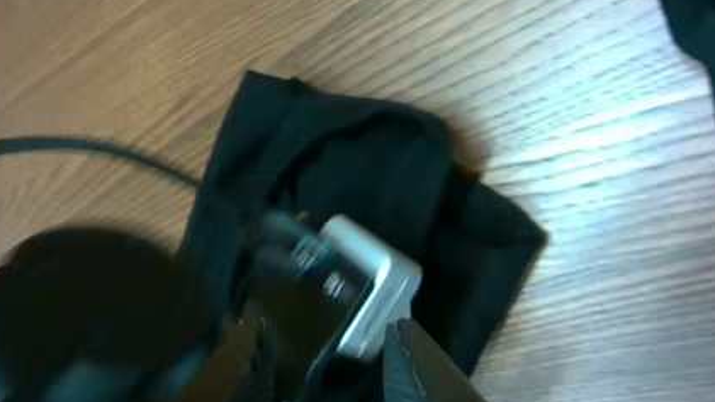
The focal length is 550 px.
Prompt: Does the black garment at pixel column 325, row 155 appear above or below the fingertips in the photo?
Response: above

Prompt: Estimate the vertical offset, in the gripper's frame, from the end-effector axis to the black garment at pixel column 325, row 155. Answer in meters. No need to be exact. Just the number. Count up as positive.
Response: -0.06

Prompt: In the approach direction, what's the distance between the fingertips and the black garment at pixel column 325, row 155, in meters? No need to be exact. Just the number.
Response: 0.21

